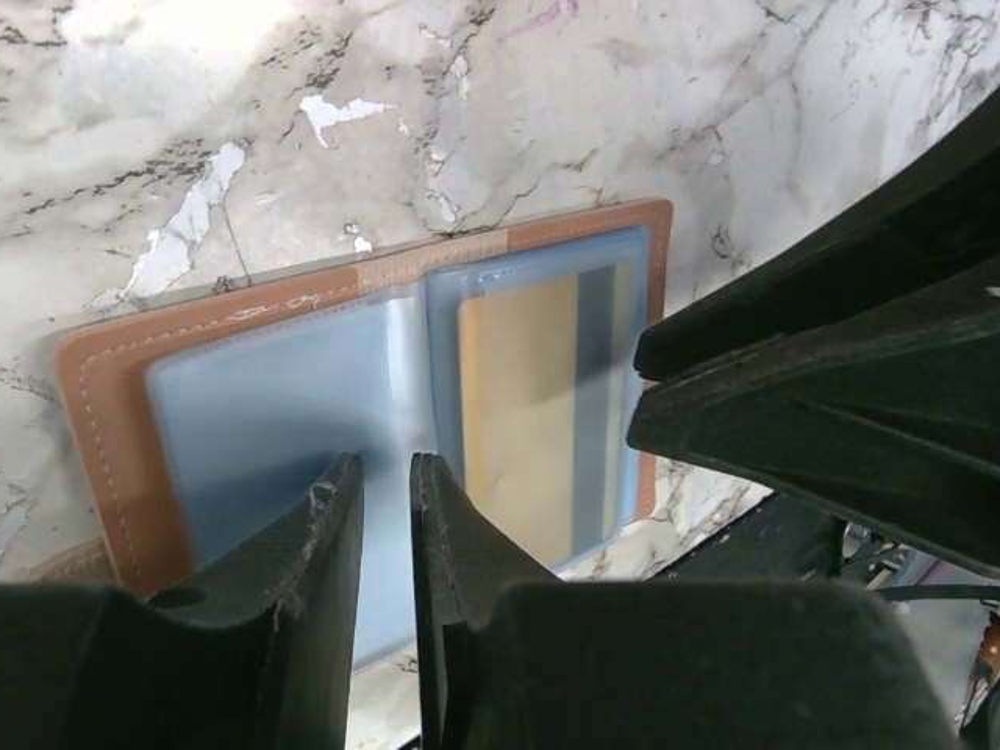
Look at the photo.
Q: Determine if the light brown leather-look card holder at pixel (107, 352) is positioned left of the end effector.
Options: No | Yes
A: Yes
